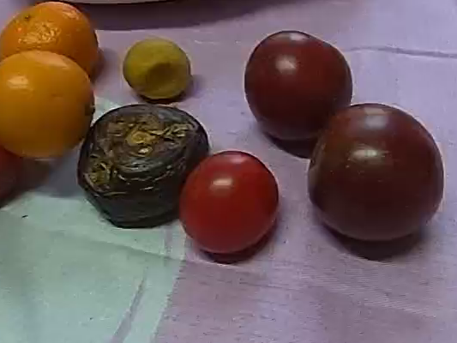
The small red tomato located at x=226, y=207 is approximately 3.0 cm in width.
